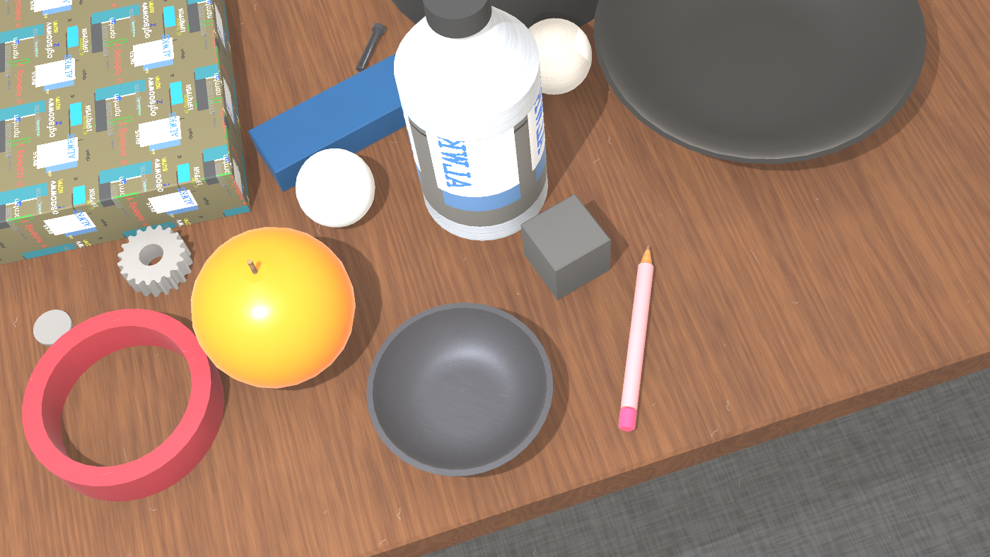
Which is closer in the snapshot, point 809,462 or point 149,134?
point 149,134

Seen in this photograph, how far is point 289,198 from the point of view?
670mm

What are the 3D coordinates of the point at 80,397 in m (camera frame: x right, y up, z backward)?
(-0.216, -0.062, -0.621)

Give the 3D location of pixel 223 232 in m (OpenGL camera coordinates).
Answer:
(-0.152, 0.026, -0.662)

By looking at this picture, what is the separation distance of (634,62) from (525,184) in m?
0.118

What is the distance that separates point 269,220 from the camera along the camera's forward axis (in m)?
0.664

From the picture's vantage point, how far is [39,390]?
0.597m

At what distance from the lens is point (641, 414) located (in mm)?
593

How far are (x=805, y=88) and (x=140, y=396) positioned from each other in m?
0.403

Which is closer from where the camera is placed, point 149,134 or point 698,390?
point 698,390

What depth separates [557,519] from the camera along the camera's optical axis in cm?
153.1

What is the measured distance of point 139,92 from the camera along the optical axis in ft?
2.173

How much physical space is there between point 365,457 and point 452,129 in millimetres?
170

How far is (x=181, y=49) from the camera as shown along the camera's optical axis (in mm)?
674

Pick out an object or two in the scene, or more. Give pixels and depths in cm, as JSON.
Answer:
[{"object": "block", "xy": [566, 246], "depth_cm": 60.3}, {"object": "bowl", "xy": [761, 71], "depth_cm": 68.1}]

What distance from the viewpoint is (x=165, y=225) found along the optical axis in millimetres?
661

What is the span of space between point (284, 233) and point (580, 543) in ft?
3.352

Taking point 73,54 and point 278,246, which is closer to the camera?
point 278,246
